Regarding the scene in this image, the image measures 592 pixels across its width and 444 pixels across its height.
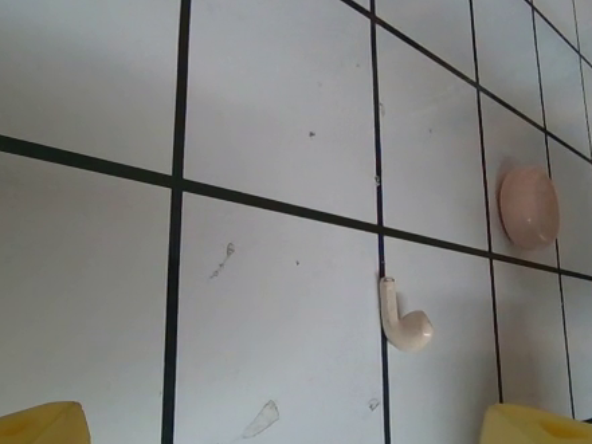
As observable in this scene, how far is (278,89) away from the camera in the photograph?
19.5cm

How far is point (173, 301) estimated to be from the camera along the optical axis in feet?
0.493

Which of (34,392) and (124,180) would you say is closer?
(34,392)

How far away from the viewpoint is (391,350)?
21.8 cm

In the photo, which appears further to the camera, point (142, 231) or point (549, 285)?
point (549, 285)

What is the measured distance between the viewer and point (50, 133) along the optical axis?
0.133 meters

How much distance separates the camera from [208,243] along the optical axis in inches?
6.38

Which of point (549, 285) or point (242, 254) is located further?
point (549, 285)

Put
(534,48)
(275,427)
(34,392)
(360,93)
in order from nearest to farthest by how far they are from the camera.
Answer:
(34,392)
(275,427)
(360,93)
(534,48)

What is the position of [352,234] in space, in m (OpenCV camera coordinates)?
(0.022, 0.005, 0.212)

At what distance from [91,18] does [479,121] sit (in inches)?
9.13

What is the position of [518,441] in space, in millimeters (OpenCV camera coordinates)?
(33, 33, 80)

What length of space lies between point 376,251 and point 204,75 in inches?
3.94

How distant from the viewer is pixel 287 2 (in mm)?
207

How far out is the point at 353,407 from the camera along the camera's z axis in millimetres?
197

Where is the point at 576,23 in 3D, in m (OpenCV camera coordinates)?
(0.249, -0.176, 0.482)

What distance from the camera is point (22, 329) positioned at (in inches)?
4.74

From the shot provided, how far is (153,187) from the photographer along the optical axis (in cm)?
15.2

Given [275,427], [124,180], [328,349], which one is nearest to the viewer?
[124,180]

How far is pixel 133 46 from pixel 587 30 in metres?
0.489

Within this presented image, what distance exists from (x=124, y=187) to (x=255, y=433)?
8.5cm

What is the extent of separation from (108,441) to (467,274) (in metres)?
0.199

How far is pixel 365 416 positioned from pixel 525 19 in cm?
32.3
